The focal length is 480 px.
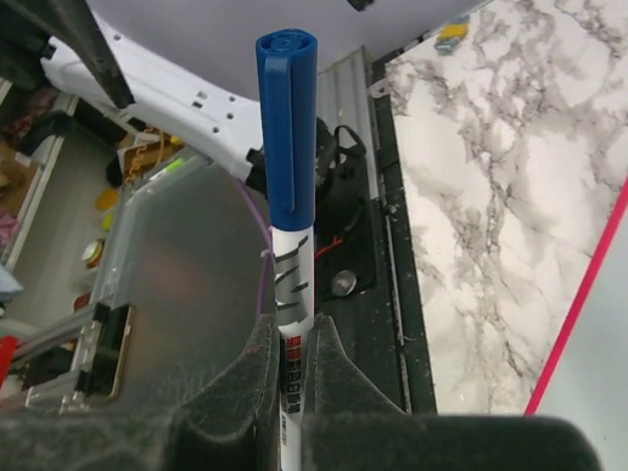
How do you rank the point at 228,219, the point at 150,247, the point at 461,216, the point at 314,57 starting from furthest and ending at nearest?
the point at 150,247, the point at 228,219, the point at 461,216, the point at 314,57

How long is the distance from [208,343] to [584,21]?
0.543 metres

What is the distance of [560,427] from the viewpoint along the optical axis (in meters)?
0.033

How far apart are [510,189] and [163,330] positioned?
484 millimetres

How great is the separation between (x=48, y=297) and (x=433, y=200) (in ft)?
6.796

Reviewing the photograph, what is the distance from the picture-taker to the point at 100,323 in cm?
75.4

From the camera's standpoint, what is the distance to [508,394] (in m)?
0.352

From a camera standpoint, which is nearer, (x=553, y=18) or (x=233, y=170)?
(x=233, y=170)

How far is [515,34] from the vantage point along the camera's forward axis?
530 millimetres

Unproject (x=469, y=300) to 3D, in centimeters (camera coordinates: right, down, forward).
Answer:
(13.5, 5.6, 41.1)

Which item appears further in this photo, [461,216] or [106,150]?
[106,150]

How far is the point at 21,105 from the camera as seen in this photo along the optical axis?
2.326 m

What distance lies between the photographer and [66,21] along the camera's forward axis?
112mm

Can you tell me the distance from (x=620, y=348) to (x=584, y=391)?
34 mm

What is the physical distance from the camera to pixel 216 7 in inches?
25.48

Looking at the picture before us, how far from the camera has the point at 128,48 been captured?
42.6 cm

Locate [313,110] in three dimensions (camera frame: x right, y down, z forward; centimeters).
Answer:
(0.0, -2.5, 9.9)

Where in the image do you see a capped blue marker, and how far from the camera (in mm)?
(291,270), 117 mm
